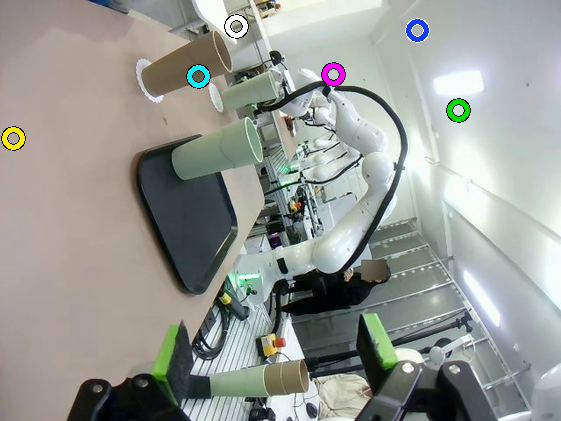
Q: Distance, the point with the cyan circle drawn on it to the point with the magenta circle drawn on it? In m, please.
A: 5.17
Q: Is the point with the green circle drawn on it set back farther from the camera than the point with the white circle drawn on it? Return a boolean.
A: False
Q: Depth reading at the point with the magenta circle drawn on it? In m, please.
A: 5.10
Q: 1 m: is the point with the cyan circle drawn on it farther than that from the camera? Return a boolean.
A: False
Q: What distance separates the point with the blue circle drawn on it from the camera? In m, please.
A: 3.20
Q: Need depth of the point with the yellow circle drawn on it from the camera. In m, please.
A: 0.24
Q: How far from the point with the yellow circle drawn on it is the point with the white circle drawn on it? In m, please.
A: 4.01
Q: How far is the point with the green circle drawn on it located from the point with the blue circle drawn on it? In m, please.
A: 1.15
